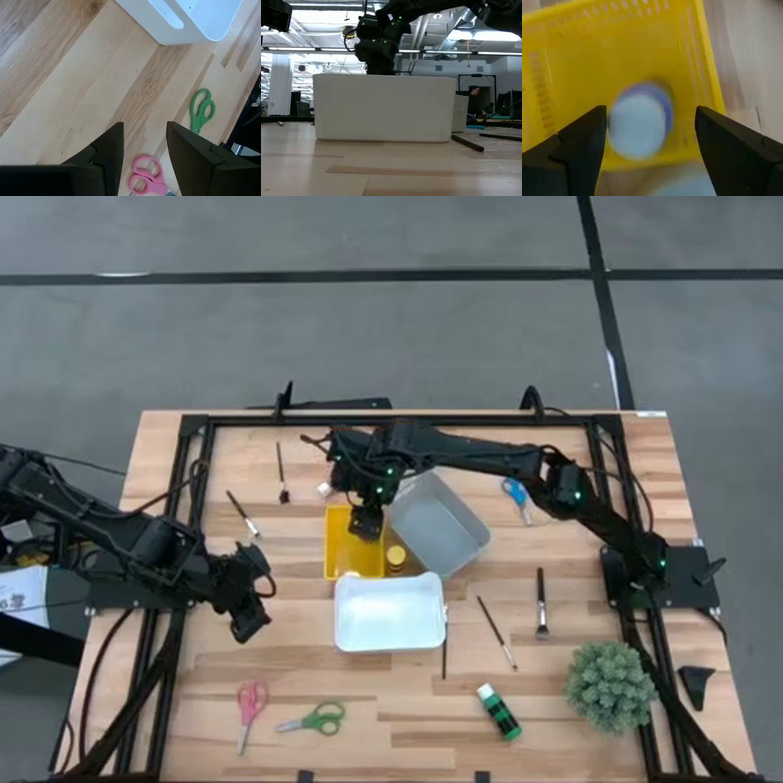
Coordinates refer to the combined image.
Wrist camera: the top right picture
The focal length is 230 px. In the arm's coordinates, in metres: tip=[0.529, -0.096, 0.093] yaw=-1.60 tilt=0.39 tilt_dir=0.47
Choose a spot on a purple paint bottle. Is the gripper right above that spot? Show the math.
Purple paint bottle: pixel (640, 117)
Going straight down, the gripper lands at: (652, 115)
Gap right in the picture ≈ -0.005 m
Gap up in the picture ≈ 0.001 m
Picture right, in the arm's axes = (cos(yaw), sin(yaw)) = (cos(-1.60), sin(-1.60)) = (-0.029, -1.000)
Picture up, in the arm's axes = (-sin(yaw), cos(yaw)) = (1.000, -0.029)
Move = gap right * picture right + gap up * picture up = -0.005 * (-0.029, -1.000) + 0.001 * (1.000, -0.029) = (0.001, 0.005) m
Goal = tip + move = (0.529, -0.096) + (0.001, 0.005) = (0.530, -0.091) m
Distance to move = sqrt(0.001^2 + 0.005^2) = 0.005 m
Lined up (within 0.02 m)? 0.005 < 0.02, so yes
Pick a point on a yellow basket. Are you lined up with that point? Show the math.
Yellow basket: pixel (522, 89)
Going straight down, the gripper lands at: (652, 115)
Gap right in the picture ≈ -0.111 m
Gap up in the picture ≈ 0.006 m
Picture right, in the arm's axes = (cos(yaw), sin(yaw)) = (cos(-1.60), sin(-1.60)) = (-0.029, -1.000)
Picture up, in the arm's axes = (-sin(yaw), cos(yaw)) = (1.000, -0.029)
Move = gap right * picture right + gap up * picture up = -0.111 * (-0.029, -1.000) + 0.006 * (1.000, -0.029) = (0.009, 0.111) m
Goal = tip + move = (0.529, -0.096) + (0.009, 0.111) = (0.538, 0.015) m
Distance to move = sqrt(0.009^2 + 0.111^2) = 0.111 m
Lined up (within 0.02 m)? 0.111 >= 0.02, so no
